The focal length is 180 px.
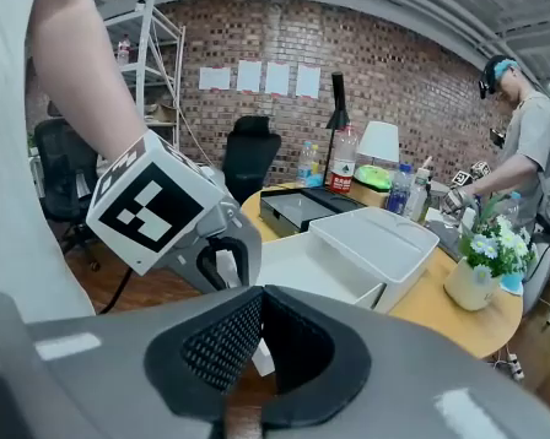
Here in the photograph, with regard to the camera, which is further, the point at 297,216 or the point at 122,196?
the point at 297,216

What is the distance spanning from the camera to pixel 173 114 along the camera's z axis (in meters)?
1.394

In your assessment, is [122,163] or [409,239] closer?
[122,163]

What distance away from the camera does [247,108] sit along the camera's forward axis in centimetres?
151.5

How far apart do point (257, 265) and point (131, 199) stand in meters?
0.156

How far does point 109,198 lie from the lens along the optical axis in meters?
0.087

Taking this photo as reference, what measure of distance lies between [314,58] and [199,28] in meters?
1.138

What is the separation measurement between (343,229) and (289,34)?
1.864 metres

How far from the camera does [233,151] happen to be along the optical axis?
4.695ft

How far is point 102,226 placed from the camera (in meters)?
0.090

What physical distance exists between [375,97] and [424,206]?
59.38 inches

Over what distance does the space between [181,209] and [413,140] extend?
2.315 m

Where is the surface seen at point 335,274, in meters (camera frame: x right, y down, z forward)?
(0.106, 0.097, 0.317)

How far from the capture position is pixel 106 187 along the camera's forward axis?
0.094m

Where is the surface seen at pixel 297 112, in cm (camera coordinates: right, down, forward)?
(22.2, -98.9, 154.2)

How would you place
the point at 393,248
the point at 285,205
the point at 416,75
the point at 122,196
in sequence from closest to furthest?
1. the point at 122,196
2. the point at 393,248
3. the point at 285,205
4. the point at 416,75

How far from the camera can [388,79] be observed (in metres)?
1.363

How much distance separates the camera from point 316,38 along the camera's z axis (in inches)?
47.68

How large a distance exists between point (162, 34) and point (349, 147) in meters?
1.842

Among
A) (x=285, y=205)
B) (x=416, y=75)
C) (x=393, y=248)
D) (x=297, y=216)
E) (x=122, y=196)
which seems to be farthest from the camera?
(x=416, y=75)

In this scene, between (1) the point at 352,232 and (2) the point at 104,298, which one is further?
(2) the point at 104,298

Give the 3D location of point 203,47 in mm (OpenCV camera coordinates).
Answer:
(-653, -1579, 1209)

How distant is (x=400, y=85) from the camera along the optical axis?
138.1 centimetres
